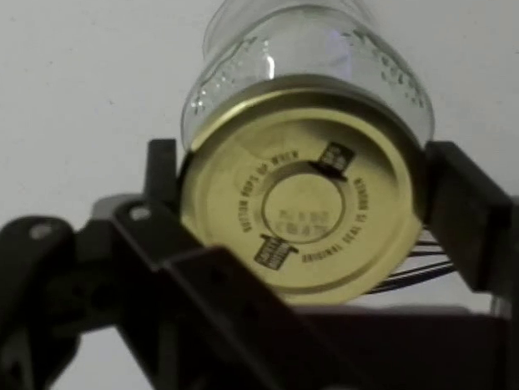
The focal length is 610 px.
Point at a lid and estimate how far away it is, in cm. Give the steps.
Pixel: (301, 177)
Endpoints: (210, 118), (408, 253)
Size in the image = √((408 - 210)² + (253 - 118)²) = 240 px
Actual size ≈ 6.5 cm
Distance from the camera = focal length · actual size / size in the image = 610 · 6.5 / 240 = 16.5 cm
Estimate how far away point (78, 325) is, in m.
0.116
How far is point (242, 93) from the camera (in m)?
0.162
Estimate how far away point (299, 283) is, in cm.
17.0
